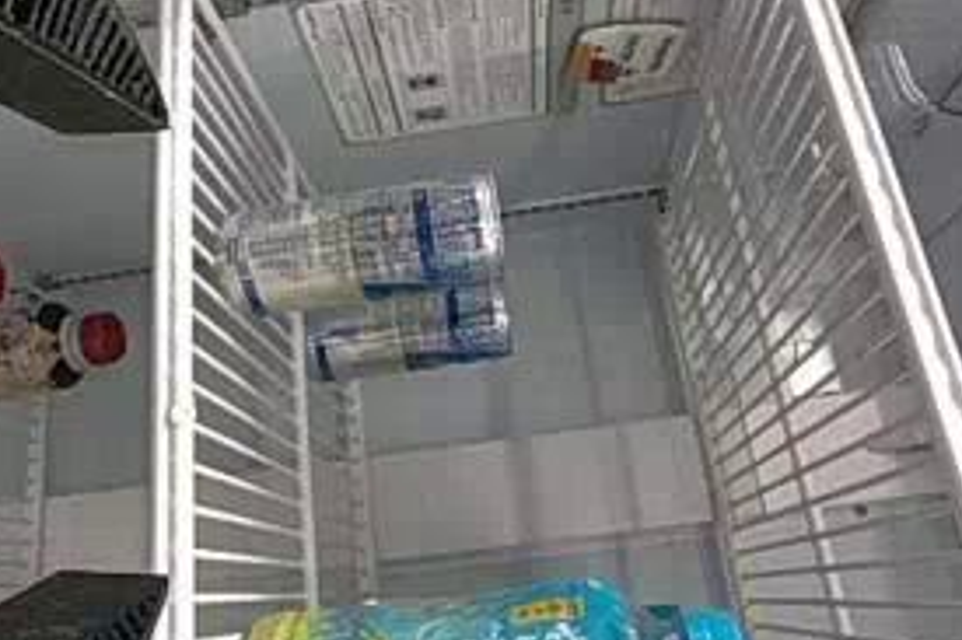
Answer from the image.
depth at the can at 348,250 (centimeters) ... 35.0
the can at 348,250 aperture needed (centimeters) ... 5.1
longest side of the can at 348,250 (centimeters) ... 13.2
